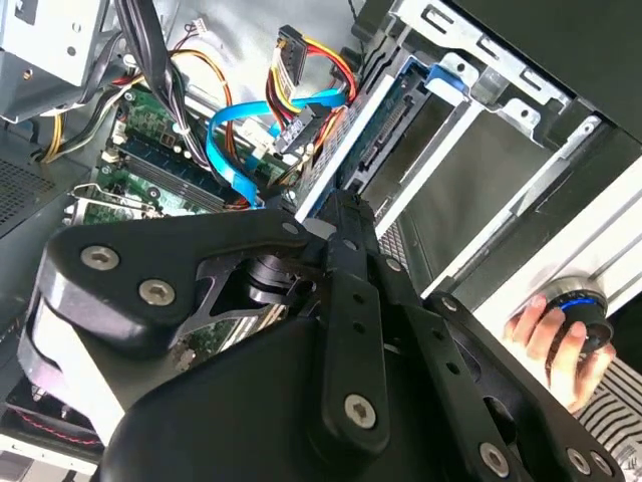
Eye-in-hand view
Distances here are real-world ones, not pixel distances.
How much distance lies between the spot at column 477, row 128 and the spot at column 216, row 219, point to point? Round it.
0.25 m
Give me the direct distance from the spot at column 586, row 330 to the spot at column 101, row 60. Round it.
0.45 m
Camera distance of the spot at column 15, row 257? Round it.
0.29 m
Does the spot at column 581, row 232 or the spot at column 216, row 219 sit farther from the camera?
the spot at column 581, row 232
